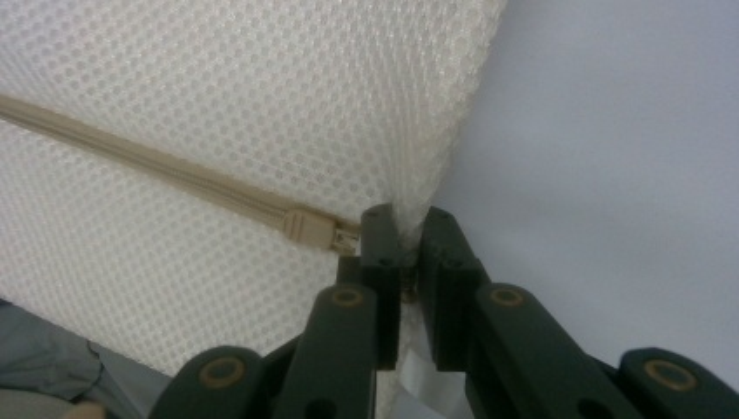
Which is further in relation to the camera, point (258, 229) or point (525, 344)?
point (258, 229)

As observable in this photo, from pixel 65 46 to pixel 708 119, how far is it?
0.211 meters

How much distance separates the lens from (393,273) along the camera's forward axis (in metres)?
0.077

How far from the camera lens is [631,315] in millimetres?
135

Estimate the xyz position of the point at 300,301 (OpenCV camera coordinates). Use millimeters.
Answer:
(-24, 32, 134)

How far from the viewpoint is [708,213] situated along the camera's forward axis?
0.122 m

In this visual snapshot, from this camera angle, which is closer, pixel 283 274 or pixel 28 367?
pixel 283 274

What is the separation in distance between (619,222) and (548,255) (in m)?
0.025

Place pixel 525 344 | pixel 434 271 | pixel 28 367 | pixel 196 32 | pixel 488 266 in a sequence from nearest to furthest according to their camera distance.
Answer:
pixel 525 344, pixel 434 271, pixel 196 32, pixel 488 266, pixel 28 367

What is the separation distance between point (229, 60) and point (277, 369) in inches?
3.68

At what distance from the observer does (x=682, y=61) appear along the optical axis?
11.3cm

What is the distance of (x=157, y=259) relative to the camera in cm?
15.0

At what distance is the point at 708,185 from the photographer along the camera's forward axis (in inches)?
4.73

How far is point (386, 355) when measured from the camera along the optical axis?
3.12 inches

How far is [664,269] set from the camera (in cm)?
12.9

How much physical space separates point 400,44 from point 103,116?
112 millimetres

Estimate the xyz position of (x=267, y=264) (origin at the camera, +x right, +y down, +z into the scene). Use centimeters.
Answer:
(-3.6, 1.9, 13.3)

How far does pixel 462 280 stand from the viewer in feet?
0.244

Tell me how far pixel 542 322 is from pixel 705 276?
0.109 metres

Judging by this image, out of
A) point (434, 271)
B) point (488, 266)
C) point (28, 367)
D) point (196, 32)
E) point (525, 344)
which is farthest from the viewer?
point (28, 367)

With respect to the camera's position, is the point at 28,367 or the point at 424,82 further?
the point at 28,367

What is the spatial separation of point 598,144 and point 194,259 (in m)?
0.149

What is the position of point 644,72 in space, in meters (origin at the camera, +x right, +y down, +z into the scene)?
(0.084, -0.042, 0.115)
